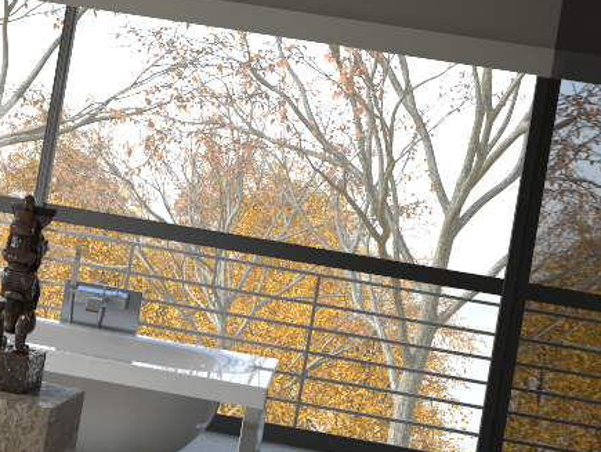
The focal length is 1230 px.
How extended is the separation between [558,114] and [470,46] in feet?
2.33

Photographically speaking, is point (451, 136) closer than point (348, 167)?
Yes

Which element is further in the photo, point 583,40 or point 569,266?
point 583,40

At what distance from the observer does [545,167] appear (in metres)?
6.35

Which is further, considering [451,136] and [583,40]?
[451,136]

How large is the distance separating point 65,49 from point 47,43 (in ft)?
6.85

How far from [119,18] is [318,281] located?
9.05 feet

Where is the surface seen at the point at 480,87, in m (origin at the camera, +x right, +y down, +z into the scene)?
(2.87, -2.22, 19.91)

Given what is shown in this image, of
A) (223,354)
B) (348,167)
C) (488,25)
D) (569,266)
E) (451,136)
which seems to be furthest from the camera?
(348,167)

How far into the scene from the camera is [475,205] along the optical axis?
65.7 ft

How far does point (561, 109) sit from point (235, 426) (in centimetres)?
239

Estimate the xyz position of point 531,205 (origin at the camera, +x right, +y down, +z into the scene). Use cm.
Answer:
(121, -11, 658)

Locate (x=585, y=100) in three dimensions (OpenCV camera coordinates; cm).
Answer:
(127, -56, 560)

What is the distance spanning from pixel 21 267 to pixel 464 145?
6638 mm

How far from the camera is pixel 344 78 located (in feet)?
52.8

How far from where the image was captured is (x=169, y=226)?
264 inches

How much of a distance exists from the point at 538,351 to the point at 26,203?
3.82 m

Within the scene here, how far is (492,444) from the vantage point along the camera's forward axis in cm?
656

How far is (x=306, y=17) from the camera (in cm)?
667

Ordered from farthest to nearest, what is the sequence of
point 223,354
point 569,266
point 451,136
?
1. point 451,136
2. point 223,354
3. point 569,266

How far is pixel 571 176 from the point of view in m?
5.62

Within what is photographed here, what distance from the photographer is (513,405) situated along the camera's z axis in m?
6.14

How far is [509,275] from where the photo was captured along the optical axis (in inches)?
261
